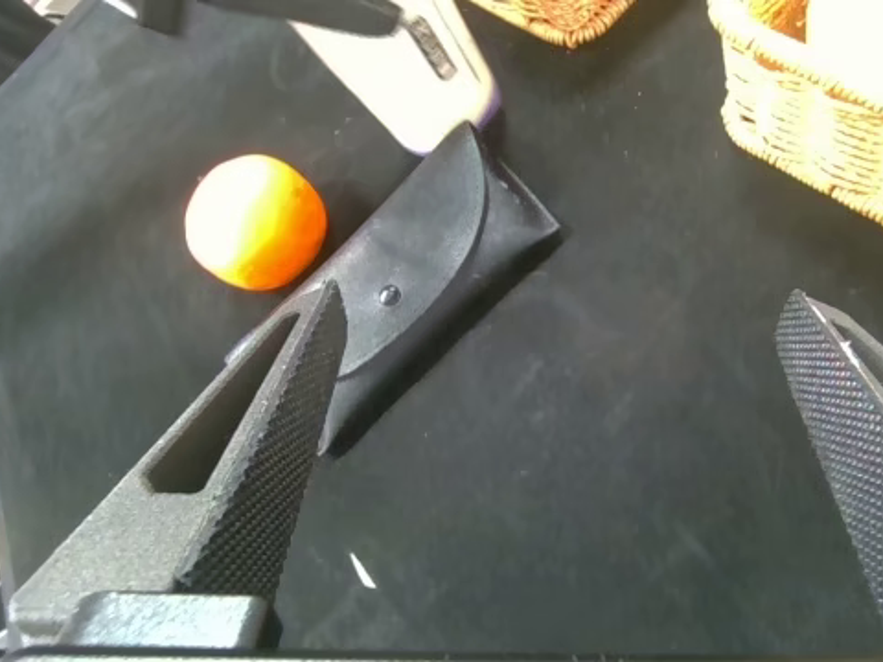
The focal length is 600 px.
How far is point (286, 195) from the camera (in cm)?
32.1
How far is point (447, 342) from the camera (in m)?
0.293
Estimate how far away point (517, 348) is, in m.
0.277
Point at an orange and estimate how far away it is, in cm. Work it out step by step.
Location: (256, 219)
Endpoints: (217, 276), (293, 170)
Apparent span = √((293 − 217)² + (276 − 170)²) = 130 px
Real span ≈ 7.1 cm
Distance from the camera = focal length × real span ÷ apparent span = 600 × 7.1 ÷ 130 = 32.8 cm
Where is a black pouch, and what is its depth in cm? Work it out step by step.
Location: (460, 228)
Endpoints: (348, 240), (441, 334)
Apparent span = √((441 − 348)² + (334 − 240)²) = 132 px
Real span ≈ 6.6 cm
Distance from the camera = focal length × real span ÷ apparent span = 600 × 6.6 ÷ 132 = 30.0 cm
